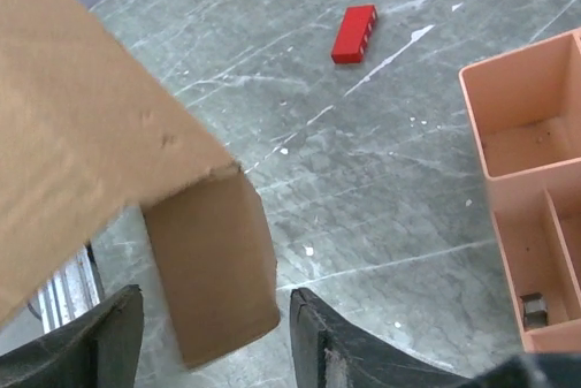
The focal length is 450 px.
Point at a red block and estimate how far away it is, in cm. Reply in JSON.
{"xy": [352, 40], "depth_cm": 43.7}
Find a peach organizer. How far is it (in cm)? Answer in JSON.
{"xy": [528, 93], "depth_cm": 30.9}
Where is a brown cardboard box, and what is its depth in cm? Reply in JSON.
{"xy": [12, 127], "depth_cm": 9.6}
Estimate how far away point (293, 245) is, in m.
0.410
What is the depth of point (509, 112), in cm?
32.7
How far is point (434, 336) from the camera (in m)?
0.326
